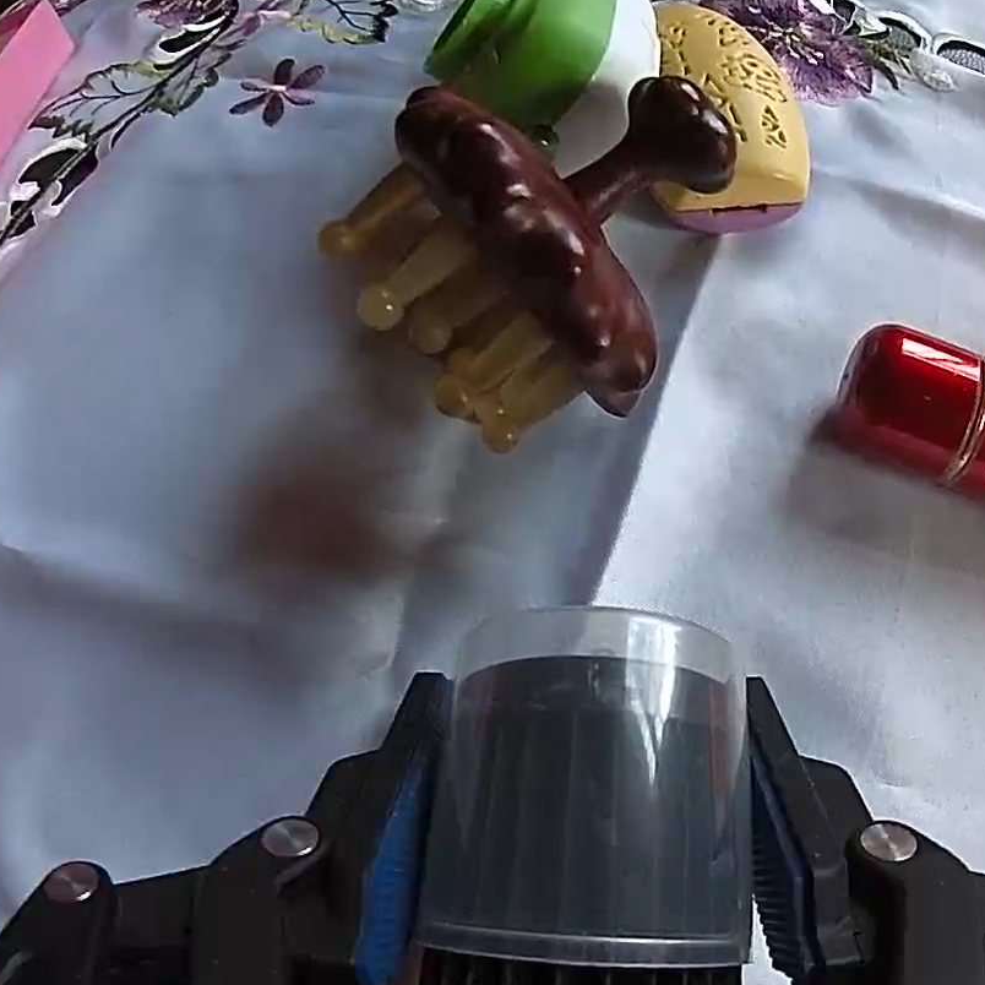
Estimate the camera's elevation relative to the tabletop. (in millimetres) The camera is at 125 mm.
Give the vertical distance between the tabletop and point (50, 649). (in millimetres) It's 0 mm up.
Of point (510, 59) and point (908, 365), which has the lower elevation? It's point (908, 365).
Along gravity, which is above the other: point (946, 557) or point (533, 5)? Point (533, 5) is higher.
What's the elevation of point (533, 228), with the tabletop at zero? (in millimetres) It's 51 mm up.
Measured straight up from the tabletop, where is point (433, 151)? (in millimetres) Its height is 55 mm.
